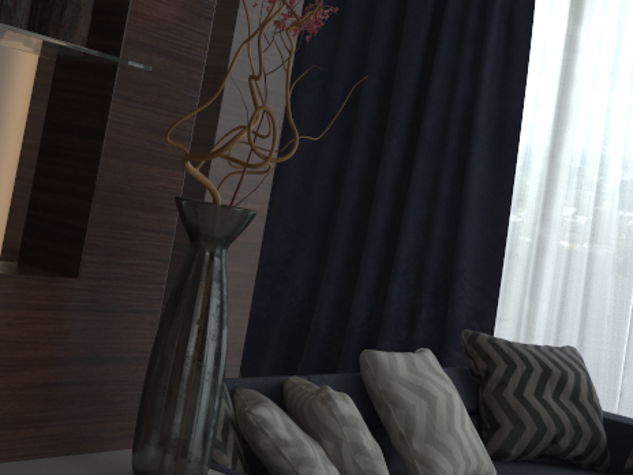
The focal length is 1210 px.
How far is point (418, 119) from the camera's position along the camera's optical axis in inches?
242

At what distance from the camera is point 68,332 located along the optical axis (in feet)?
4.87

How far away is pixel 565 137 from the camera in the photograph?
577cm

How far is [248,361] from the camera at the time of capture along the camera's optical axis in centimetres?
651

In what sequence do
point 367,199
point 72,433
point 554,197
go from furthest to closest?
point 367,199, point 554,197, point 72,433

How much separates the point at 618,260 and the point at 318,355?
61.8 inches

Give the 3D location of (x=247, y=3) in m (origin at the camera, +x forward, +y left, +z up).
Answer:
(4.74, 0.27, 0.93)

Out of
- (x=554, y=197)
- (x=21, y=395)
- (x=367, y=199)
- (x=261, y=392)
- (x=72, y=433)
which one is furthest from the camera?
(x=367, y=199)

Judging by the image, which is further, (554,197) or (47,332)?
(554,197)

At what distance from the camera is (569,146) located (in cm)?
579

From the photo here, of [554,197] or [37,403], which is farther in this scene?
[554,197]

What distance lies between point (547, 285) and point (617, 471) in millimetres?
1096

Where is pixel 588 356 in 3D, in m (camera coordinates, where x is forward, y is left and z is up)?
(5.66, -1.20, -0.52)

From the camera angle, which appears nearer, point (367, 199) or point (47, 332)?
point (47, 332)

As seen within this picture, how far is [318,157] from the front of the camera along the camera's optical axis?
6.35 metres

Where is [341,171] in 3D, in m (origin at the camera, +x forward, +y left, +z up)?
(6.33, -0.13, 0.35)

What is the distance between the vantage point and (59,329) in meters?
1.47

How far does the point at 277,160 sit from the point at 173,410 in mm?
4818

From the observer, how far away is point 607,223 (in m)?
5.68

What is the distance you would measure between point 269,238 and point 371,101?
92 centimetres

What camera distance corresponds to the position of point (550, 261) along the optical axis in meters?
5.79

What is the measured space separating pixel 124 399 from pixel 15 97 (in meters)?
3.97

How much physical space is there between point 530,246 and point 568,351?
0.98 meters
